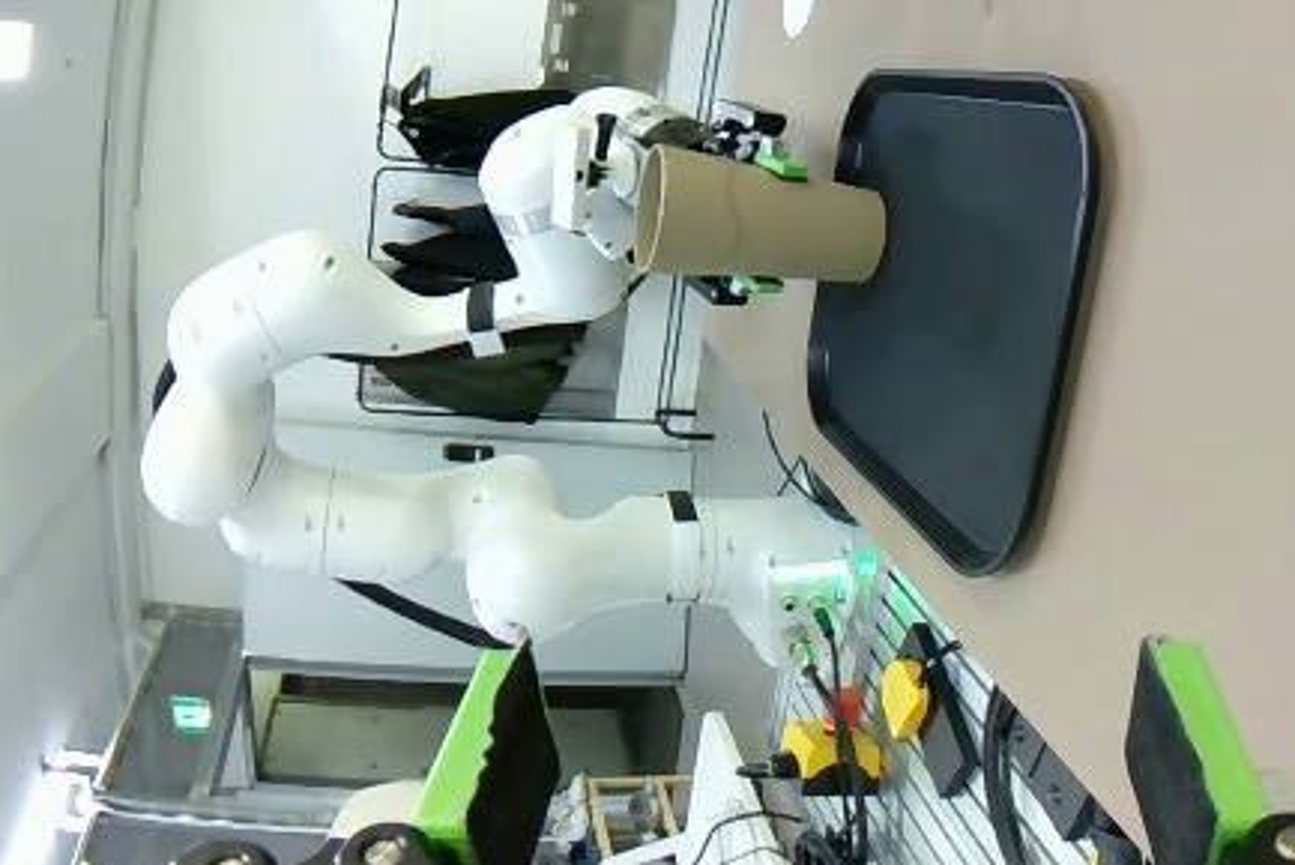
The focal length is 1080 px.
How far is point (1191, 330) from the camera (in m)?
0.424
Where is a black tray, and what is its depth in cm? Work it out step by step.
Pixel: (937, 363)
Opposite edges: (913, 522), (984, 76)
Span in the image = √((984 − 913)² + (522 − 76)²) = 452 px
Real span ≈ 26.4 cm
Distance = focal length × real span ÷ span in the image = 1080 × 26.4 ÷ 452 = 63.1 cm
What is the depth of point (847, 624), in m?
1.063
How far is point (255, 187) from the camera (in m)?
3.926
